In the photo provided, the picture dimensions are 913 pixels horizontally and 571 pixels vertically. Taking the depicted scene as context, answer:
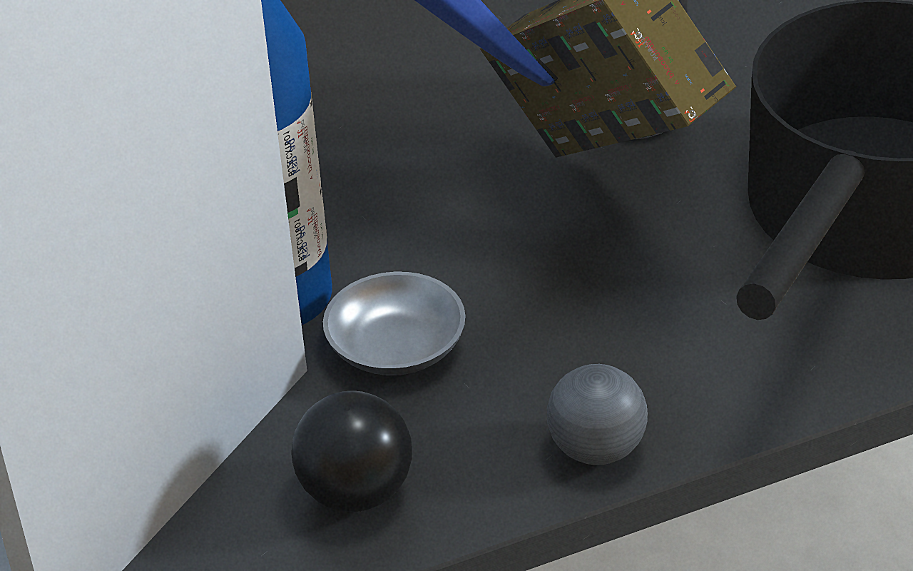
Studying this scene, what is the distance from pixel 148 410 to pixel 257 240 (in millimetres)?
114

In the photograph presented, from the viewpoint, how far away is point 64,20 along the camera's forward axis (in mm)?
922

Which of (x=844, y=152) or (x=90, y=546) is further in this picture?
(x=844, y=152)

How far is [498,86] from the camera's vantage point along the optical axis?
56.70 inches

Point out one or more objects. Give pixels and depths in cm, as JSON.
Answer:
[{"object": "ball", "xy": [352, 451], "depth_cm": 110.2}, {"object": "box", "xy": [613, 71], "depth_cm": 117.2}]

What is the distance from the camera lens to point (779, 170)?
1263mm

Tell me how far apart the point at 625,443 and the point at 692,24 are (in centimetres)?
23.6

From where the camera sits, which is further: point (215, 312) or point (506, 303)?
point (506, 303)

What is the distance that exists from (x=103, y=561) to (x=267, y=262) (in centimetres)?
18.8

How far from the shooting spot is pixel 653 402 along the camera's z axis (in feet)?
3.939

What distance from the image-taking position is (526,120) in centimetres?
140.9

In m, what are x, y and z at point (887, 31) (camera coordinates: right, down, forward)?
(0.283, -0.167, 1.345)

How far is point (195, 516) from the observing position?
1149mm

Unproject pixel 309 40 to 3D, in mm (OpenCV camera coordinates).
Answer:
(-107, -178, 1491)

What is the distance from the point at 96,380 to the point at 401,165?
0.391 meters

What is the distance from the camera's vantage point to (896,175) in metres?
1.215

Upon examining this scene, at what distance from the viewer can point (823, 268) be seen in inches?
50.49

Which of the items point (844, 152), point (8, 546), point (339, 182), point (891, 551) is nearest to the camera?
point (8, 546)
